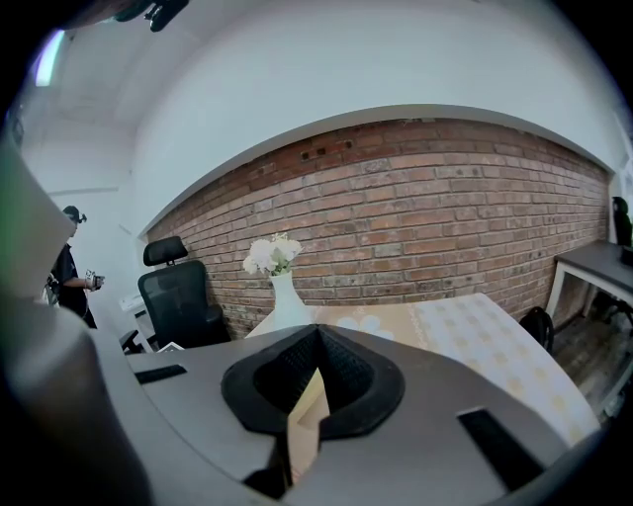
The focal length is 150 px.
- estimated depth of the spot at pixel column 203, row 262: 97.4 cm
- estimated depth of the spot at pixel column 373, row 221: 59.1 cm
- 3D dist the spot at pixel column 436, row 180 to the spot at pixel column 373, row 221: 32.2 cm
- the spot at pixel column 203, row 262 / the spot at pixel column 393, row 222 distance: 126.0 cm
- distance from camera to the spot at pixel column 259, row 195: 72.0 cm
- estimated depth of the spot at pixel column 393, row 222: 56.9 cm
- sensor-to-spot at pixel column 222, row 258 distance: 89.3 cm
